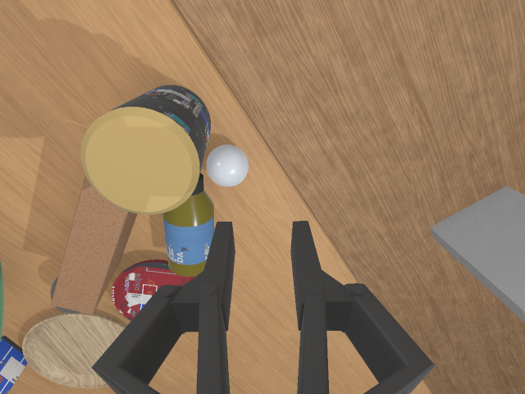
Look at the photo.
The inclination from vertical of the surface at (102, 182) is 90 deg.
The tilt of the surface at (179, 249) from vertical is 71 deg.
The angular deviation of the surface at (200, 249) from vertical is 60 deg.
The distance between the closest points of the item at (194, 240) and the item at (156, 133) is 1.2 centimeters.
